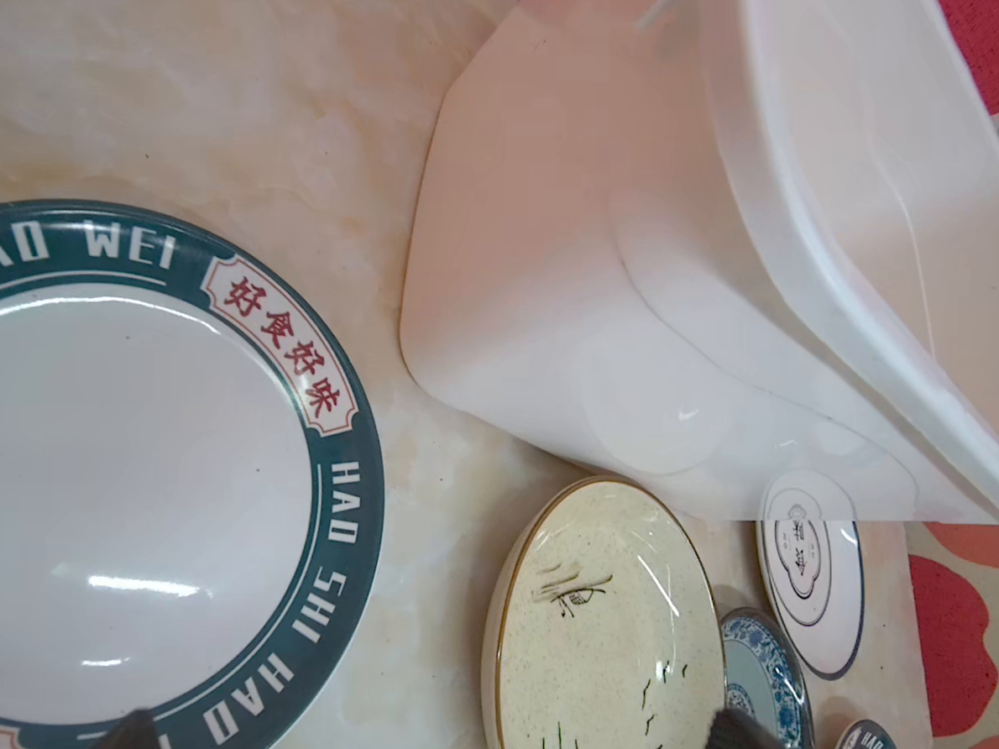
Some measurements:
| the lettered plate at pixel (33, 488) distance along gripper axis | 83 millimetres |
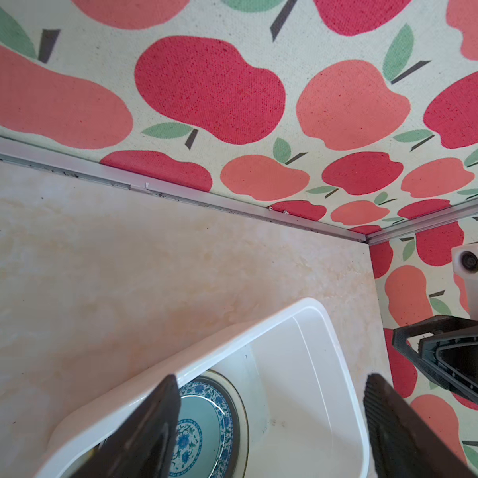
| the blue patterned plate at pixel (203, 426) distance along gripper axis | 143 millimetres |
